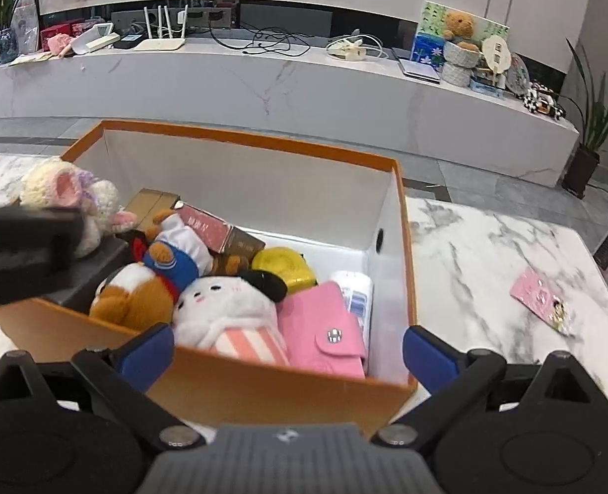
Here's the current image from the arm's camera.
### The smooth pink wallet located at [325, 334] is less than 0.5 m from camera, true?
Yes

### Estimate the camera's range to the orange cardboard box located at [245, 389].
Roughly 0.180 m.

### Which lies at a shorter distance from the camera: the spot at [87, 95] or the spot at [245, 242]?
The spot at [245, 242] is closer.

### Depth to the spot at [543, 23], please.
I'd say 1.140 m.

### distance camera the spot at [336, 20]
It's 1.337 m away.

